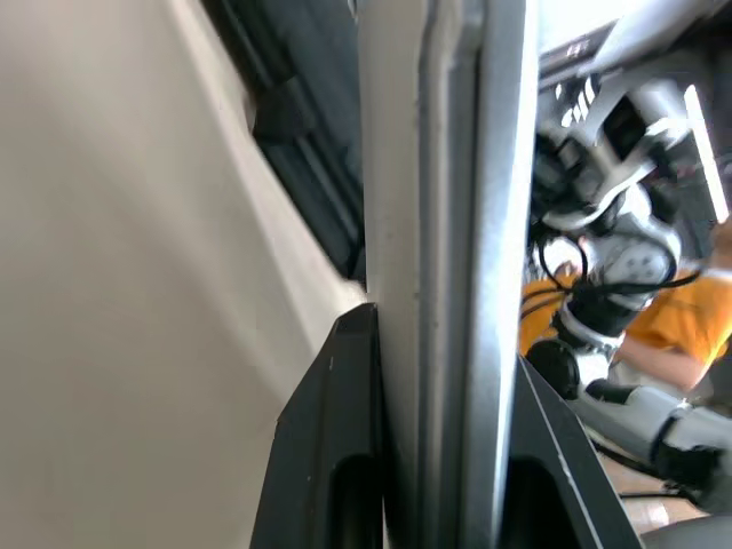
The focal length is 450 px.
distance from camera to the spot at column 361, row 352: 7.1 cm
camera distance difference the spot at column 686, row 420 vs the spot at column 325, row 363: 34.1 cm
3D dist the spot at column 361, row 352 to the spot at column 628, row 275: 40.1 cm
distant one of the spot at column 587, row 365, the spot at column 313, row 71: the spot at column 587, row 365
